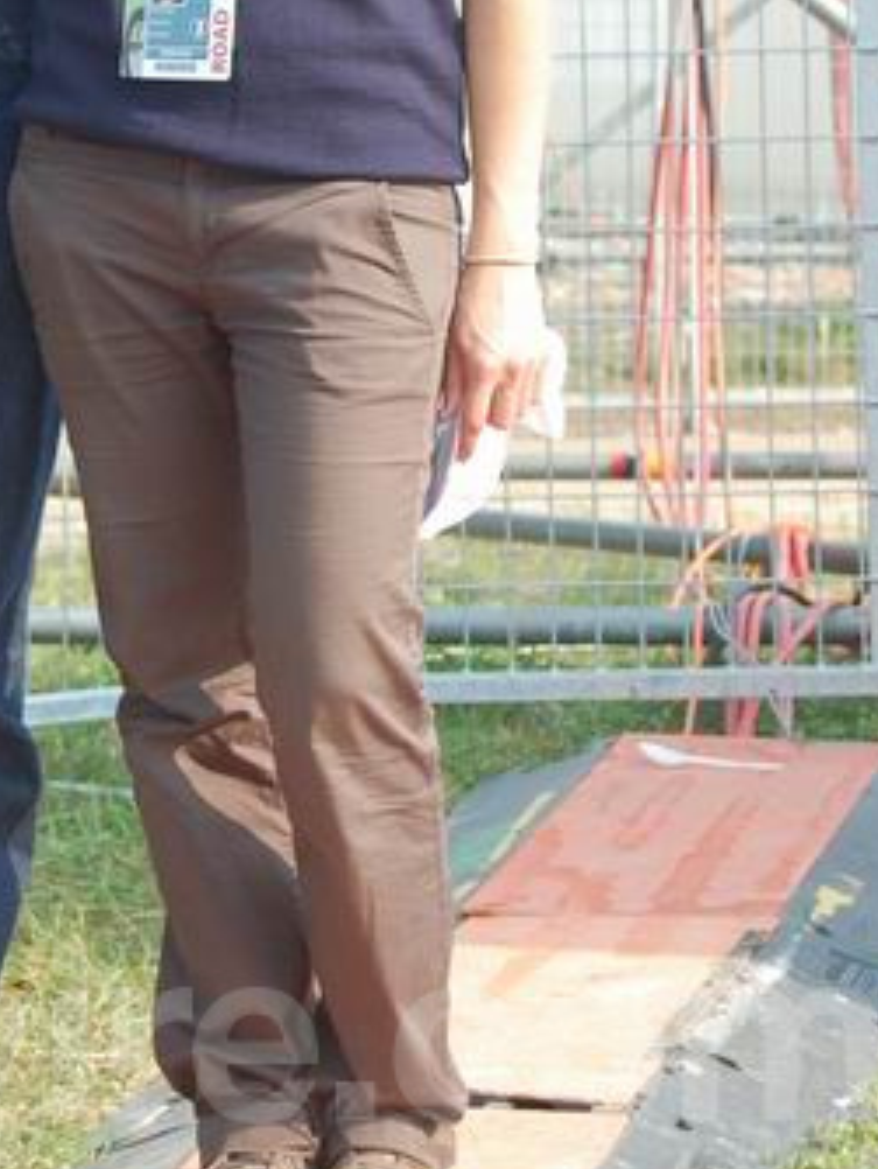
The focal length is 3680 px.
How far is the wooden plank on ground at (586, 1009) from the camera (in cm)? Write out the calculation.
Edge pixels: (455, 949), (718, 976)
Real span ≈ 31.7 cm
Span in the image = √((718 − 455)² + (976 − 949)²) = 264 px
Distance from the camera = focal length × real span / span in the image = 3680 × 31.7 / 264 = 441.9 cm
